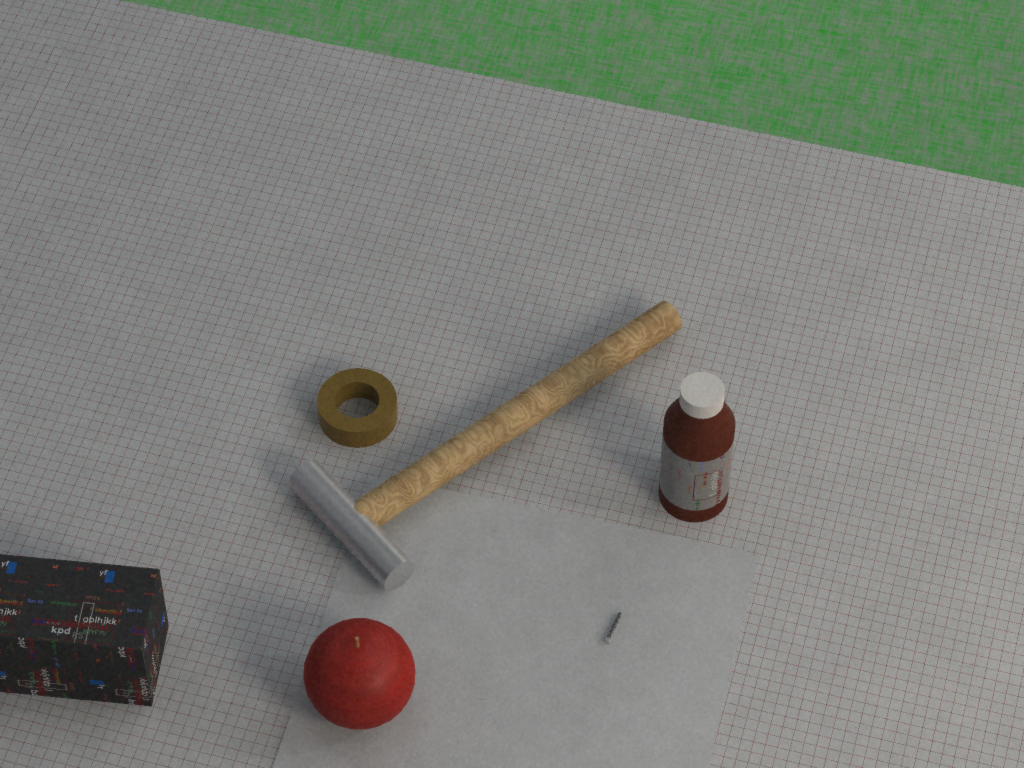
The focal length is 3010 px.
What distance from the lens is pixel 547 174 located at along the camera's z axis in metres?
2.309

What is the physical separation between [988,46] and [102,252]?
1506 millimetres

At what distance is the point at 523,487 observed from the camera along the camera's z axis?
6.998 ft

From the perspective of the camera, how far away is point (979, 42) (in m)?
3.469

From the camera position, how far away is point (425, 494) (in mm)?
2112

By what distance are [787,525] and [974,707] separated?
189 millimetres

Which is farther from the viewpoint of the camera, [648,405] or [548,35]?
[548,35]

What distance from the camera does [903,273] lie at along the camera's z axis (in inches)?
88.62

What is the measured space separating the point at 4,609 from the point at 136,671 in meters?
0.096

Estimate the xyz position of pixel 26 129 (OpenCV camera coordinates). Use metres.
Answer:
(-0.376, -0.197, 2.335)

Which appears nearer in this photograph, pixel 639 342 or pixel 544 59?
pixel 639 342

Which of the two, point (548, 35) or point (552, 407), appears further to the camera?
point (548, 35)

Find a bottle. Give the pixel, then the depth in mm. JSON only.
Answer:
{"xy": [697, 450], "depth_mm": 2047}

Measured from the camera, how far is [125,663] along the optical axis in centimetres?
198.2

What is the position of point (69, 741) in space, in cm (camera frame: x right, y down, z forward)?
(-29.5, 23.8, 200.8)

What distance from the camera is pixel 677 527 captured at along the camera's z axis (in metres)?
2.113

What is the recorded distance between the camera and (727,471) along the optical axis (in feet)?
6.843

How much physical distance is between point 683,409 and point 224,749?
38.3 cm
